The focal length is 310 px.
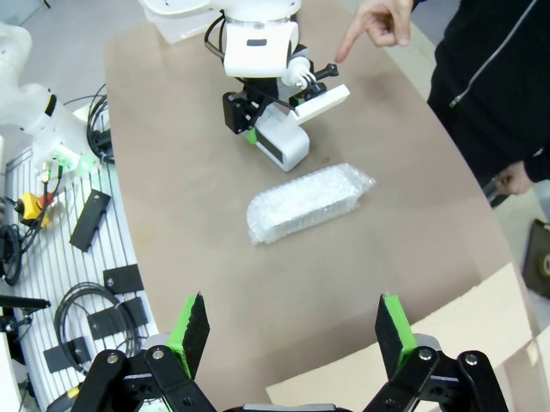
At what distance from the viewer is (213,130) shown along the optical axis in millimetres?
546

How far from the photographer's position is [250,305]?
1.480ft

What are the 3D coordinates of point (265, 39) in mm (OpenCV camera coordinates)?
(-10, -177, 285)

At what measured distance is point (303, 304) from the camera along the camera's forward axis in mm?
445

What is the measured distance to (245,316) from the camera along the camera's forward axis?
446mm

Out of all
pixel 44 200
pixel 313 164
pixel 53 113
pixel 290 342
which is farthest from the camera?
pixel 44 200

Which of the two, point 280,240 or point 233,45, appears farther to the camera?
point 280,240

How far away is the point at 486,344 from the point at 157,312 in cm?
47.7

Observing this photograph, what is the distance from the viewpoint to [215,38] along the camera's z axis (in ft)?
2.037

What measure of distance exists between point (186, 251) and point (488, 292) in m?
0.439

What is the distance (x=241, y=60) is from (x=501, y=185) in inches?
25.09

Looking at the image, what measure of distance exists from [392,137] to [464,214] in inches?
7.24

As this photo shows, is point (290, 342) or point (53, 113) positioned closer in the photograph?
point (290, 342)

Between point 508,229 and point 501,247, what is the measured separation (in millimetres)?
1282

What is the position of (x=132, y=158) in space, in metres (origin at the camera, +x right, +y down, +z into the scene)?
(-0.271, -0.104, 0.545)

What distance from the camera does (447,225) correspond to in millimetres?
460

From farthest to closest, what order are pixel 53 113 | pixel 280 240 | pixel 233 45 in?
pixel 53 113 → pixel 280 240 → pixel 233 45

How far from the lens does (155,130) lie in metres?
0.558

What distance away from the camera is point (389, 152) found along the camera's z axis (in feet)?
1.658

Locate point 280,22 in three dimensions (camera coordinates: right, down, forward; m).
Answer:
(0.005, -0.197, 0.281)

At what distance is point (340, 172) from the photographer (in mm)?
418

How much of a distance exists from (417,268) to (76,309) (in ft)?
2.372

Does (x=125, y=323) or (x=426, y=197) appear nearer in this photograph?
(x=426, y=197)
